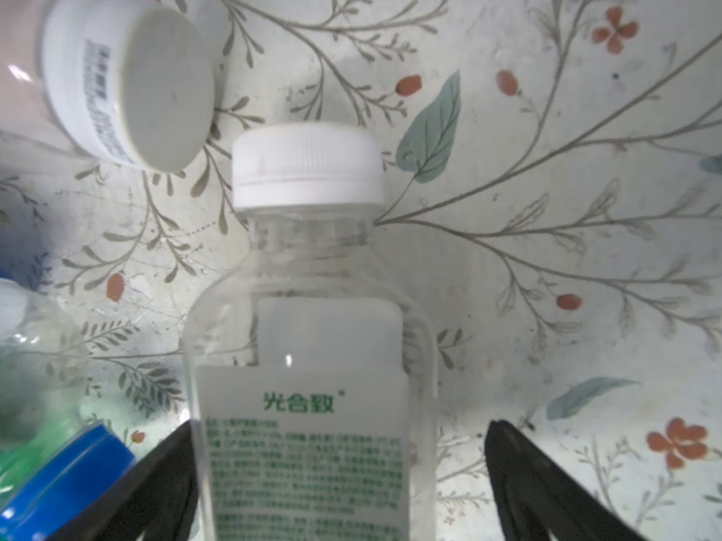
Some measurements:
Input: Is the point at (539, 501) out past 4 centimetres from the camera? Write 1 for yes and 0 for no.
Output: 1
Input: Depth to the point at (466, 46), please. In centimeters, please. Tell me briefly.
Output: Close to 9.6 centimetres.
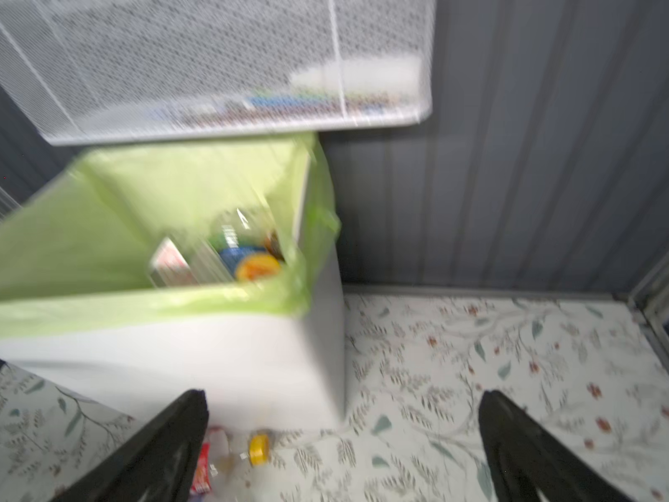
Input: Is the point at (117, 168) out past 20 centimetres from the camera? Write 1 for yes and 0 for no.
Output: 1
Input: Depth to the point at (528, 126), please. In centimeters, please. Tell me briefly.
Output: Close to 31.8 centimetres.
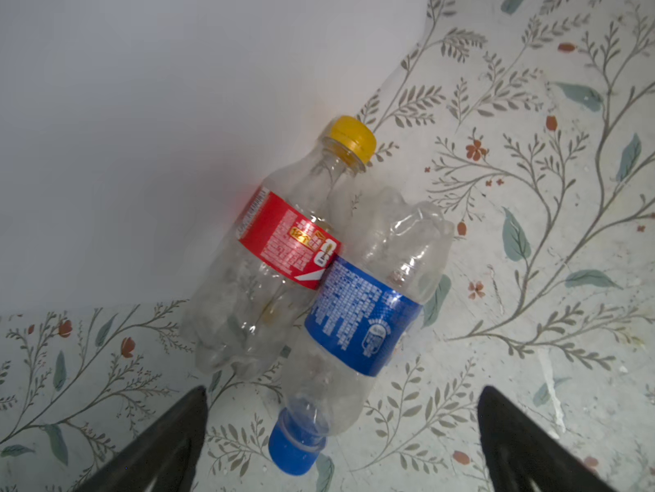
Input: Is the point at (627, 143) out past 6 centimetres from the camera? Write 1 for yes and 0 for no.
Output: 1
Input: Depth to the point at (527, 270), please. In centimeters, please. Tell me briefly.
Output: Close to 16.3 centimetres.
